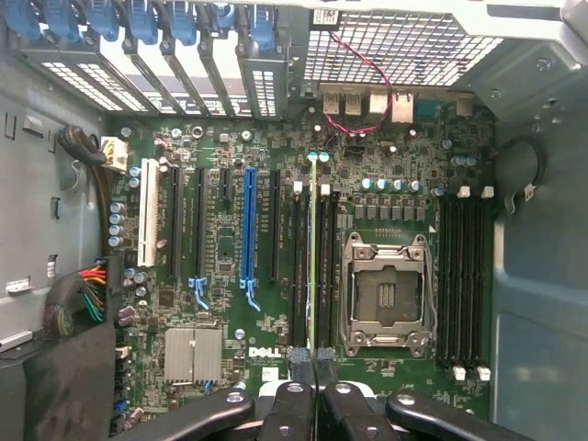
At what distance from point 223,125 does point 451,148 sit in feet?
0.651

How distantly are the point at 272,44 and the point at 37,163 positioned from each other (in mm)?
163

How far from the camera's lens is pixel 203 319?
0.303 metres

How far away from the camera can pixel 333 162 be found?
0.310 meters

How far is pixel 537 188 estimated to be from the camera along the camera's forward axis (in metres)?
0.263

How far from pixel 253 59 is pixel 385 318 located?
224 millimetres

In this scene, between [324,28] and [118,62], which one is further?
[118,62]

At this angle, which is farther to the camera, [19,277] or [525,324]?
[525,324]

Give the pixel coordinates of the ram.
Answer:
[314,248]

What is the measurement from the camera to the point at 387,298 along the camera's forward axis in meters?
0.306

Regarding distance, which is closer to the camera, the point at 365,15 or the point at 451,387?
the point at 365,15

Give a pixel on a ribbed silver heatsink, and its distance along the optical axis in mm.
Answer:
[193,354], 296 mm

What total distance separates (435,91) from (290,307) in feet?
0.688

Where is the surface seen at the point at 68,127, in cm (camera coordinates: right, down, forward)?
(-15.4, -6.7, 24.5)

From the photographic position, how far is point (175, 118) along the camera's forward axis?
0.307m

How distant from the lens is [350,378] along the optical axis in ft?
1.004

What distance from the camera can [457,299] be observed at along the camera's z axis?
306 millimetres

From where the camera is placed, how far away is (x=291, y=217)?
307mm

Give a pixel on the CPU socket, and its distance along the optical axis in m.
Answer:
[386,293], 0.306 m

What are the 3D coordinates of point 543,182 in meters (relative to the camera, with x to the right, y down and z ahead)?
(0.180, -0.031, 0.258)
